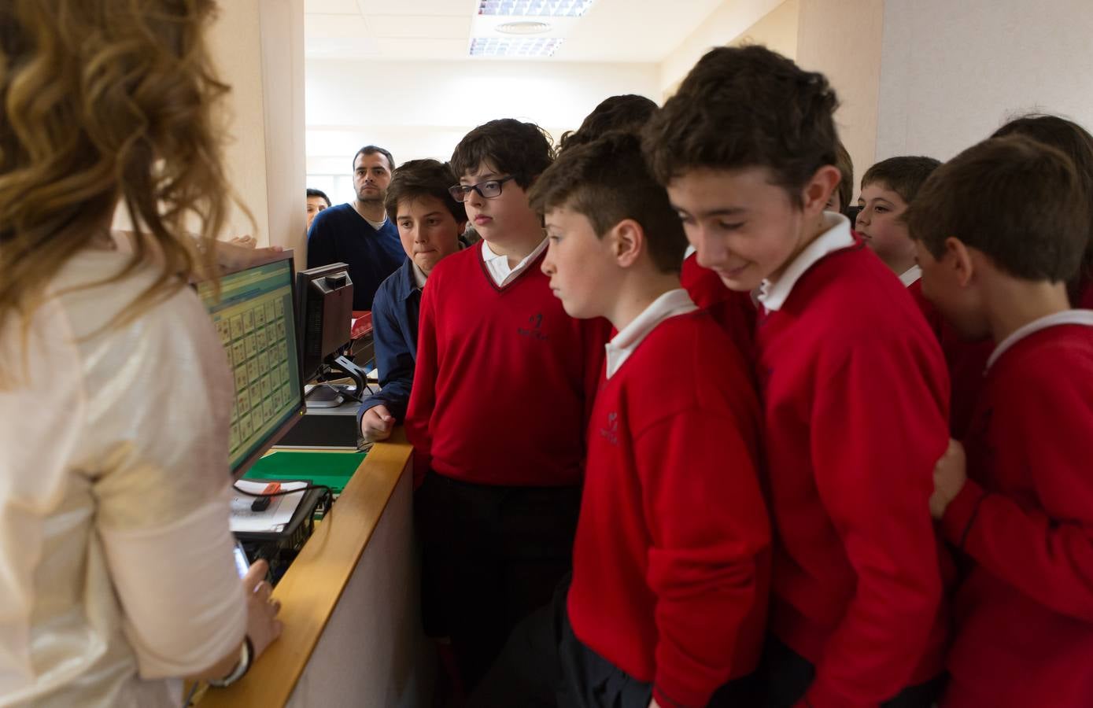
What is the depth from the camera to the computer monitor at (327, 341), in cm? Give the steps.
Opposite edges: (322, 266), (342, 401)
Real size across the view ≈ 35.3 cm
Apparent size = √((342 - 322)² + (401 - 266)²) = 136 px
Focal length ≈ 720 px
Distance from the camera = focal length × real size / apparent size = 720 × 35.3 / 136 = 186.9 cm
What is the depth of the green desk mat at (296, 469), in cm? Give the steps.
Opposite edges: (246, 471), (354, 473)
Real size across the view ≈ 23.7 cm
Apparent size = √((354 - 246)² + (473 - 471)²) = 108 px
Distance from the camera = focal length × real size / apparent size = 720 × 23.7 / 108 = 158.0 cm
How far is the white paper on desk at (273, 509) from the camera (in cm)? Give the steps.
Opposite edges: (230, 504), (300, 504)
Real size across the view ≈ 12.0 cm
Apparent size = 300 - 230 = 70 px
Distance from the camera = focal length × real size / apparent size = 720 × 12.0 / 70 = 123.4 cm
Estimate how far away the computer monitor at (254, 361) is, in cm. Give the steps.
Opposite edges: (237, 264), (267, 450)
Real size across the view ≈ 30.5 cm
Apparent size = √((267 - 237)² + (450 - 264)²) = 188 px
Distance from the camera = focal length × real size / apparent size = 720 × 30.5 / 188 = 116.8 cm
